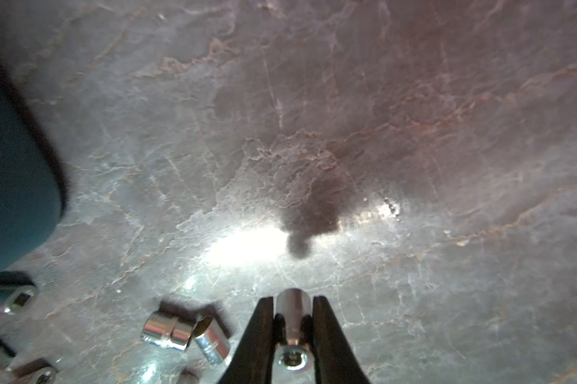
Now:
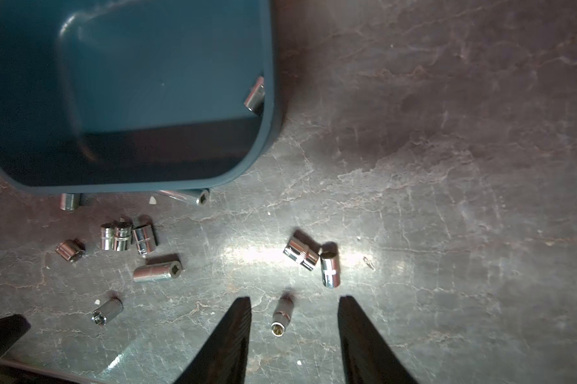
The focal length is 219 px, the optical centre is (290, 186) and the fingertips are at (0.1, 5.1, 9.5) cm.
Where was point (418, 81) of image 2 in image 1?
[222, 64]
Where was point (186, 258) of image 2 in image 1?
[56, 360]
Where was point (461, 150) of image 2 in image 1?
[317, 152]
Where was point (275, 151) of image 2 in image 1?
[83, 214]
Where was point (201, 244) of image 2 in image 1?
[62, 342]
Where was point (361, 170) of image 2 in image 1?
[202, 212]
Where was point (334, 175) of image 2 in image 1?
[172, 227]
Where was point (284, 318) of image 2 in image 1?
out of view
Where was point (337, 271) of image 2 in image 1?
[220, 340]
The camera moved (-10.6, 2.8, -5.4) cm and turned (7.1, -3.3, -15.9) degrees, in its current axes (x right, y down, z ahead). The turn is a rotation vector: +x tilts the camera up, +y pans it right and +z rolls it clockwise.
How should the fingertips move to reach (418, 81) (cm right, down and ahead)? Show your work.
Same point in image 1: (222, 64)
Lens distortion: small
Corrected for the turn = (222, 64) rotated by (-7.1, 3.3, 15.9) degrees = (269, 87)
Disparity in x = 269 - 418 = -149 px
Pixels from centre = 269 - 290 = -21 px
Depth = (focal length × move right - pixels from centre × move ahead) / disparity = (219 × (-10.6) - (-21) × (-5.4)) / (-149) = (-2321.4 - 113.4) / (-149) = -2434.8 / (-149) = 16.3 cm
Right of the camera ≈ 9.6 cm
Down from the camera ≈ -7.4 cm
Offset = (right, down, depth) - fingertips = (9.6, -7.4, 16.3) - (0.1, 5.1, 9.5) = (9.5, -12.5, 6.8) cm
Between the fingers? no
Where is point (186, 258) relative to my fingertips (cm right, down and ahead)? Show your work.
Same point in image 1: (56, 360)
Lens distortion: small
Corrected for the turn = (56, 360) rotated by (-7.1, 3.3, 15.9) degrees = (20, 320)
Disparity in x = 20 - 186 = -166 px
Pixels from centre = 20 - 290 = -270 px
Depth = (focal length × move right - pixels from centre × move ahead) / disparity = (219 × (-10.6) - (-270) × (-5.4)) / (-166) = (-2321.4 - 1458) / (-166) = -3779.4 / (-166) = 22.8 cm
Right of the camera ≈ -10.9 cm
Down from the camera ≈ 7.0 cm
Offset = (right, down, depth) - fingertips = (-10.9, 7.0, 22.8) - (0.1, 5.1, 9.5) = (-11.0, 1.9, 13.3) cm
Between the fingers? no
